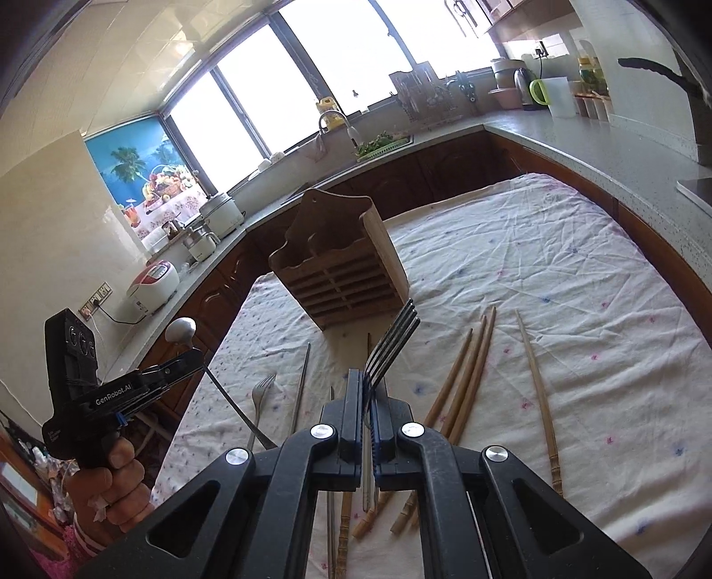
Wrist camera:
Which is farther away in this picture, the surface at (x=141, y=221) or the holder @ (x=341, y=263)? surface at (x=141, y=221)
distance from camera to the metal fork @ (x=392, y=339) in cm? 11.3
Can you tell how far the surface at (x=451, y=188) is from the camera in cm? 118.6
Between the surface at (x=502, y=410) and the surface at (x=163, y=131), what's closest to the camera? surface at (x=502, y=410)
